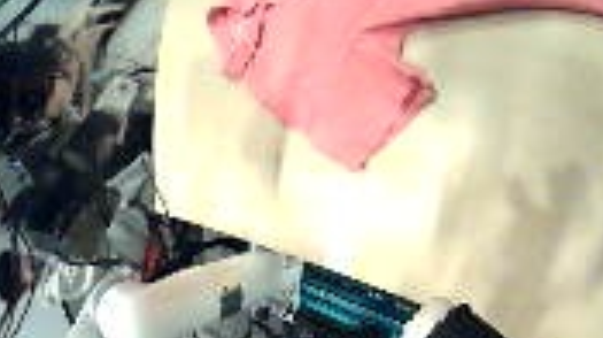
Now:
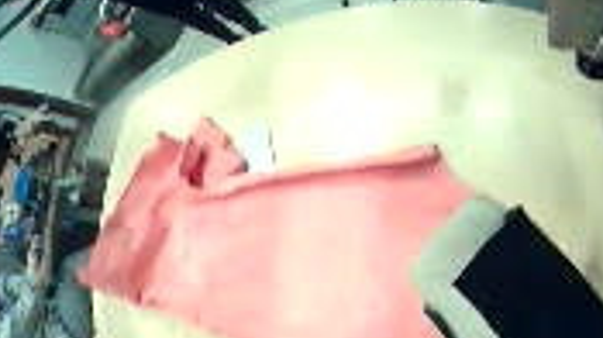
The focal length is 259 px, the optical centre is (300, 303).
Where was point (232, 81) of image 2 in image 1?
out of view
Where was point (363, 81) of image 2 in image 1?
out of view
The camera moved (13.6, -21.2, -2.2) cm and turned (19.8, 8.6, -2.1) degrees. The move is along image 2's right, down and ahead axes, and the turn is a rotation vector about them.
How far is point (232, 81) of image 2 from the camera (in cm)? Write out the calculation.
In image 1: out of view, so can't triangulate
Depth: about 33.9 cm
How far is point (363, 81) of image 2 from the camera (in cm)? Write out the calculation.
In image 1: out of view, so can't triangulate
Depth: about 24.0 cm
